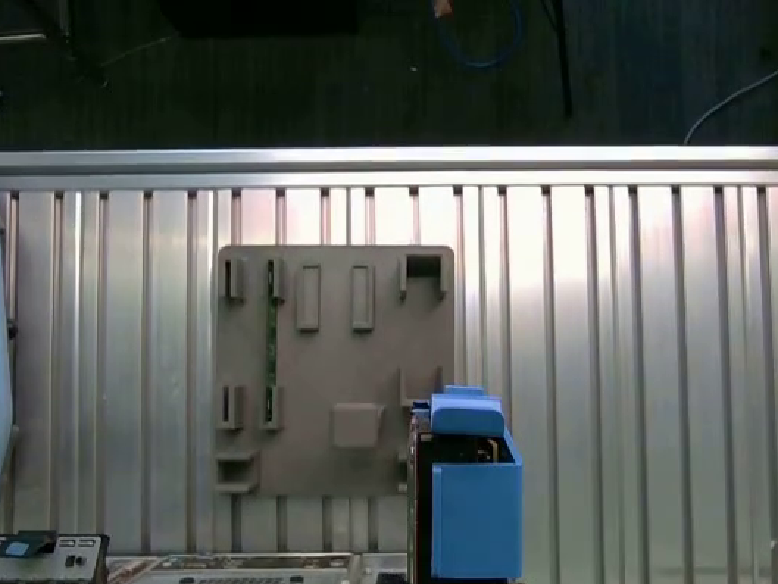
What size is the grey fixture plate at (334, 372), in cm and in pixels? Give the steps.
Real span ≈ 21.7 cm
Edge pixels: (333, 496), (335, 246)
Span in pixels = sqrt((335 - 333)^2 + (496 - 246)^2) = 250 px
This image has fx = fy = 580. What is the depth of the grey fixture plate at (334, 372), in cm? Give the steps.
Distance = focal length * real span / span in pixels = 580 * 21.7 / 250 = 50.3 cm
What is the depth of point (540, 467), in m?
0.514
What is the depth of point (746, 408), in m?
0.521
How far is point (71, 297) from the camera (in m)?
0.511
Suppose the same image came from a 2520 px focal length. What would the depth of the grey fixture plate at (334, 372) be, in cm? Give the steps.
Distance = focal length * real span / span in pixels = 2520 * 21.7 / 250 = 218.7 cm
